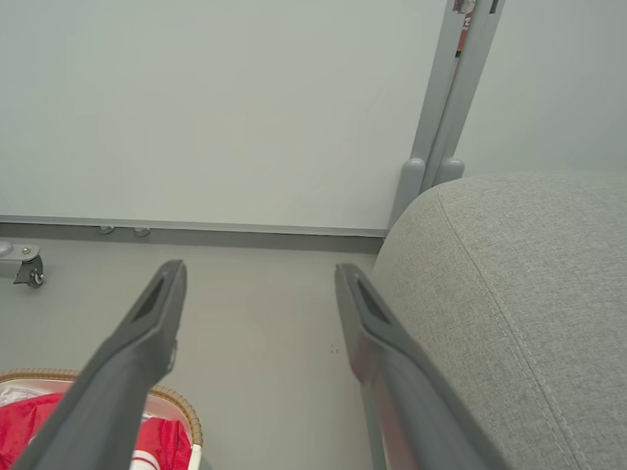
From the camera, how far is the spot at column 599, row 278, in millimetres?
302 mm
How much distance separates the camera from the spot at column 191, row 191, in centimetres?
72.8 cm
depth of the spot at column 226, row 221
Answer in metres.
0.775 m
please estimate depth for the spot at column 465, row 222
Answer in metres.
0.386 m
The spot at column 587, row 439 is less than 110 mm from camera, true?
no
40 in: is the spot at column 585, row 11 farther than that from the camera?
no
